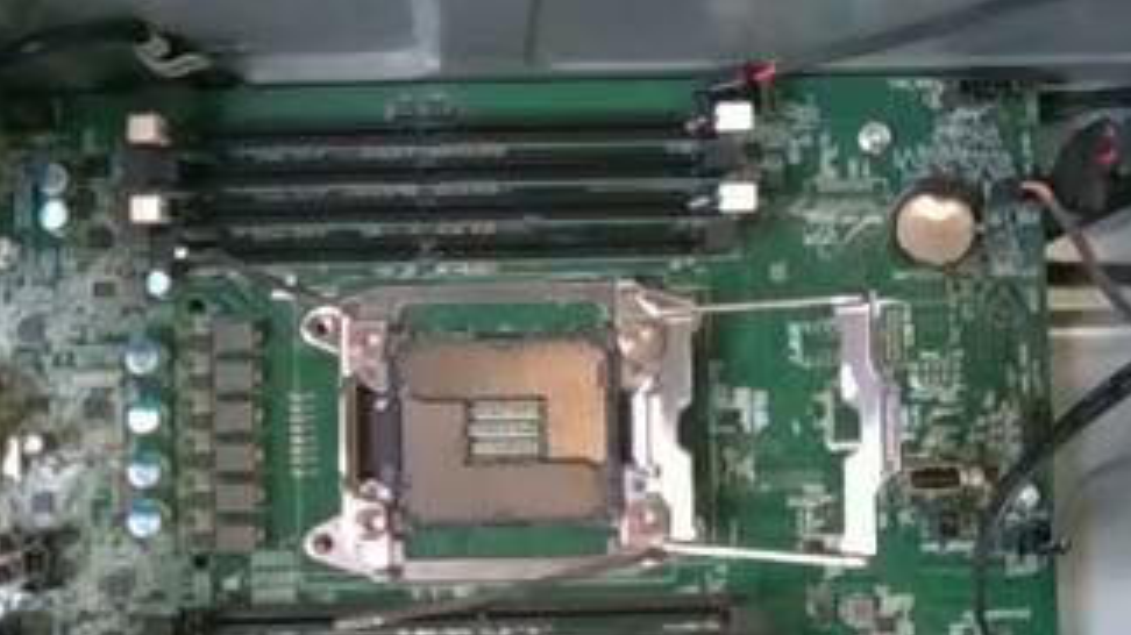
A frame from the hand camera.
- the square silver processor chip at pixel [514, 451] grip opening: 0.087 meters.
